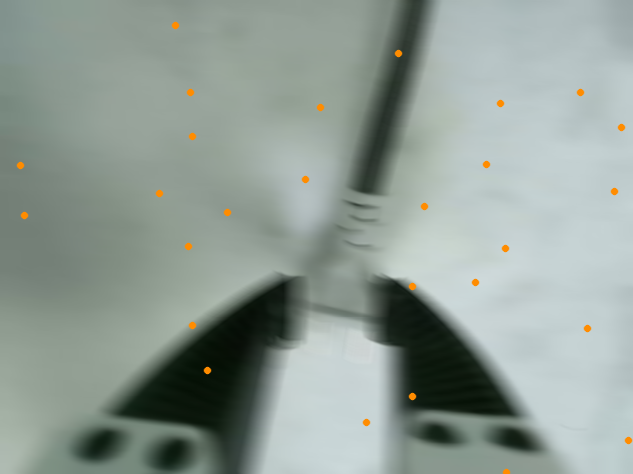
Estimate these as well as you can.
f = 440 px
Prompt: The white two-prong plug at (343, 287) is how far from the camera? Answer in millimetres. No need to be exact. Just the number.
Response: 138

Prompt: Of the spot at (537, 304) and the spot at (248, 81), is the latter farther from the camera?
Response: No

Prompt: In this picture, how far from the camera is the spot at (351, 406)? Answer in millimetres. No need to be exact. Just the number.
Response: 160

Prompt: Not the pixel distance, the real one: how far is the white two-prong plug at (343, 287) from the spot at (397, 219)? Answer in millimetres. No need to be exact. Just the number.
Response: 27

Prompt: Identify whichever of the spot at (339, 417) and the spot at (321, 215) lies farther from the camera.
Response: spot at (339, 417)

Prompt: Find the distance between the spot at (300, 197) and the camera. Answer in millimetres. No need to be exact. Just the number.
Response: 131

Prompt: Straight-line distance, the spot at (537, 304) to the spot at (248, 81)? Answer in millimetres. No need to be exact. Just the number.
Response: 112

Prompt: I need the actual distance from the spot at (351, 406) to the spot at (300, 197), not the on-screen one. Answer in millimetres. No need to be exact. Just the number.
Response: 80

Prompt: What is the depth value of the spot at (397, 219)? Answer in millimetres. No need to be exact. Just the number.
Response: 134

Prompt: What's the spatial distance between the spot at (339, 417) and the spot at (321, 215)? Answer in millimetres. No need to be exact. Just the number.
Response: 77

